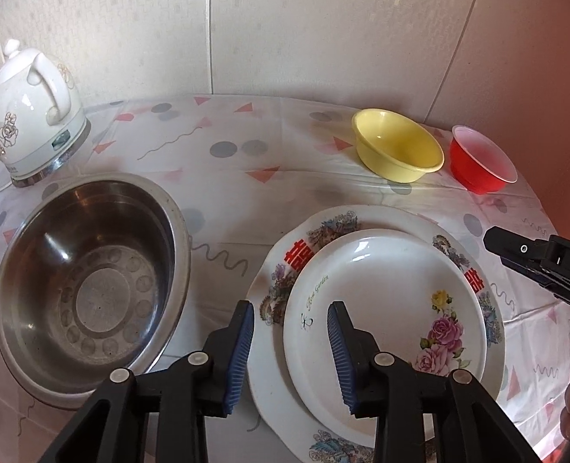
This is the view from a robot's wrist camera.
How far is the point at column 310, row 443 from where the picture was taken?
10.6 centimetres

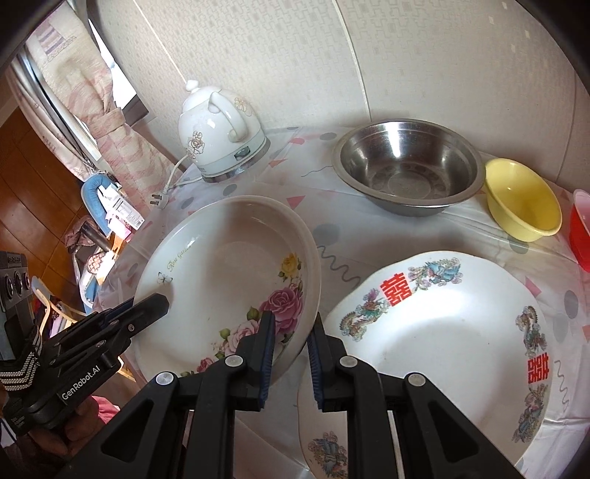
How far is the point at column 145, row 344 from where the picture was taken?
13.3 centimetres

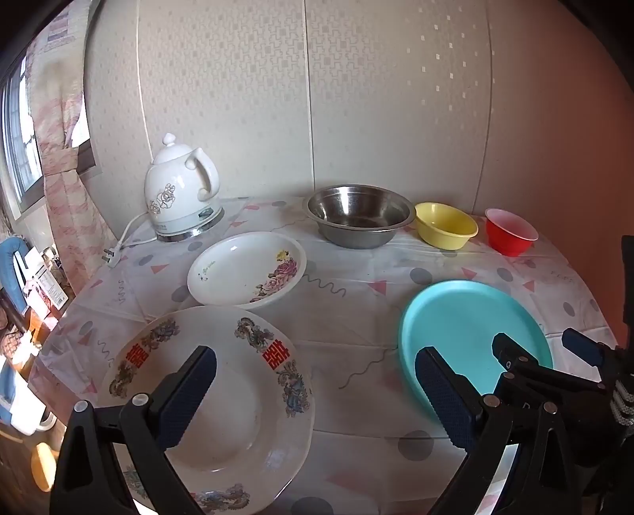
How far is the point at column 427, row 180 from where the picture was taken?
46.6 centimetres

